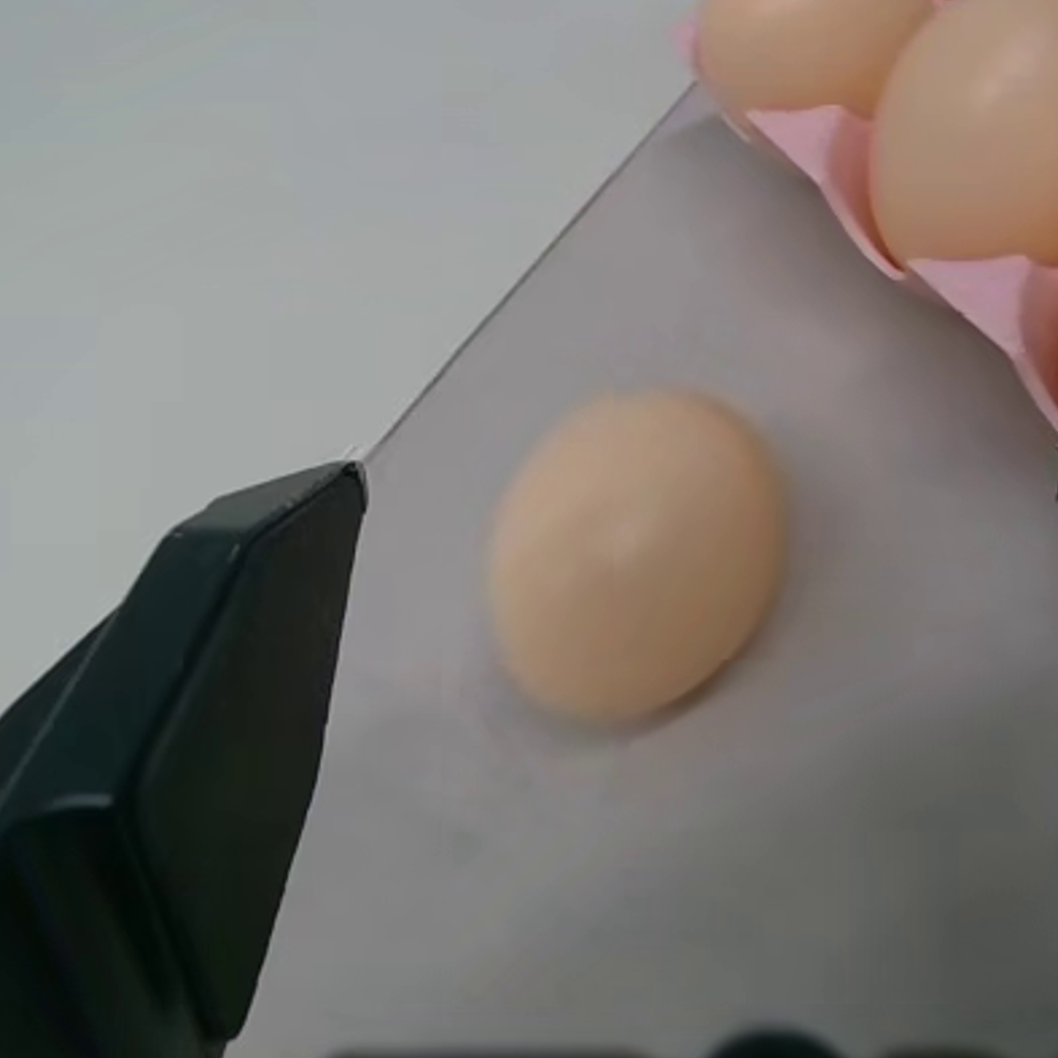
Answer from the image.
- Is the egg more than 20 millimeters wide, edge to edge?
- Yep.
